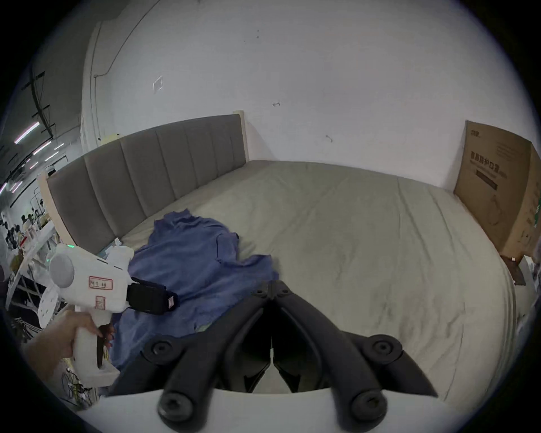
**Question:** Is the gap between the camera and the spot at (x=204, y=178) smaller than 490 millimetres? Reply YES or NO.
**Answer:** NO

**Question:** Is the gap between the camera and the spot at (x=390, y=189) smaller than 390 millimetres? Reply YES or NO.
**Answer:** NO

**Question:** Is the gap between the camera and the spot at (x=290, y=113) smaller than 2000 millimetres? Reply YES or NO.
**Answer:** YES

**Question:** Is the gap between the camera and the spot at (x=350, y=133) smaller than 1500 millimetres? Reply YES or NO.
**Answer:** YES

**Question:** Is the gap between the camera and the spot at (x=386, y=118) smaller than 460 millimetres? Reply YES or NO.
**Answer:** NO

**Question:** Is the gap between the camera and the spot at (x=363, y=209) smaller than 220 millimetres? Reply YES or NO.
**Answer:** NO

